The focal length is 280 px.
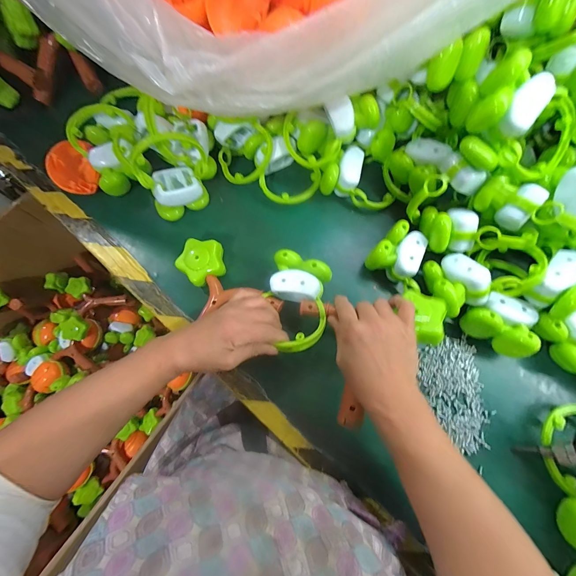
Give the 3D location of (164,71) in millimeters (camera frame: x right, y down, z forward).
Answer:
(-120, -210, 270)

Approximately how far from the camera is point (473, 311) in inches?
14.19

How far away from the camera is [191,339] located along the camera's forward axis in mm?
312

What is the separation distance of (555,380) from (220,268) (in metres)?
0.479

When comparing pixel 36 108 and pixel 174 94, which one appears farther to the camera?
pixel 36 108

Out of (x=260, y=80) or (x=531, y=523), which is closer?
(x=260, y=80)

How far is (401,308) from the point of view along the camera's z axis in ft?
1.018

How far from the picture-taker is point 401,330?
0.296 meters

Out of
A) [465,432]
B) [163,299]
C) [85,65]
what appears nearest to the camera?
[465,432]

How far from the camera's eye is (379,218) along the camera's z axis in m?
0.448

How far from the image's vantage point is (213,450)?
36.6 centimetres

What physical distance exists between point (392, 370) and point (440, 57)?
0.345 meters

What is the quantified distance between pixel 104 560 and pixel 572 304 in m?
0.482

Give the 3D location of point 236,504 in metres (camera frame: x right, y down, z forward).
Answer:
(-0.040, 0.166, 0.213)

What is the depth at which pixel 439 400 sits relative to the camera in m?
0.367

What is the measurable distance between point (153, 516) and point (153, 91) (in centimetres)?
37.4

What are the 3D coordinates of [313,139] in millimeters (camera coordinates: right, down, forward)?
(40, -229, 429)

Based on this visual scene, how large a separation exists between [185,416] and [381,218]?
1.470ft

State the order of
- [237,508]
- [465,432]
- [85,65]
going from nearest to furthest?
[237,508] < [465,432] < [85,65]

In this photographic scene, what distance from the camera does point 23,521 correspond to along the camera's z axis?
0.756 ft

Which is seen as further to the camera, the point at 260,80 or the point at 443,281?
the point at 443,281

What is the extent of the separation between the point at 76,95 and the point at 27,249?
1.991ft

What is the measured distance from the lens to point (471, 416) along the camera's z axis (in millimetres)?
359
